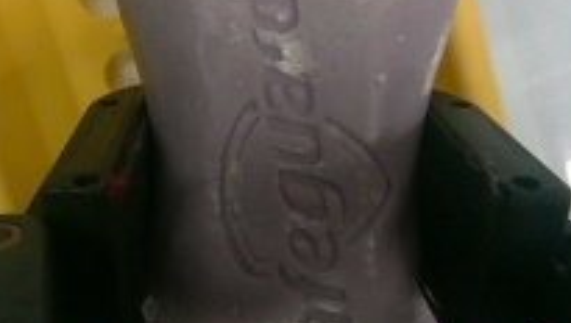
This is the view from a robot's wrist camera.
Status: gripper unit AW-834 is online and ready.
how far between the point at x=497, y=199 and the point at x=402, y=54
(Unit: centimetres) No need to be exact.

The point at x=402, y=54 lies at a distance from the point at x=497, y=199 of about 2 centimetres.

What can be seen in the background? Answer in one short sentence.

There is a yellow object in the background, with a pale grey surface at the right.

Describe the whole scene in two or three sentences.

A pale purple bar with raised or stamped lettering is held upright between two black gripper jaws. Behind it is something bright yellow, and a pale grey surface shows at the right. The picture is somewhat blurry.

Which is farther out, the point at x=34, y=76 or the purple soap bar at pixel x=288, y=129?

Comparing the point at x=34, y=76 with the purple soap bar at pixel x=288, y=129, the object at greater depth is the point at x=34, y=76.

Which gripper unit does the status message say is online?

Unit AW-834

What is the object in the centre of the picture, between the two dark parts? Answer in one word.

Soap

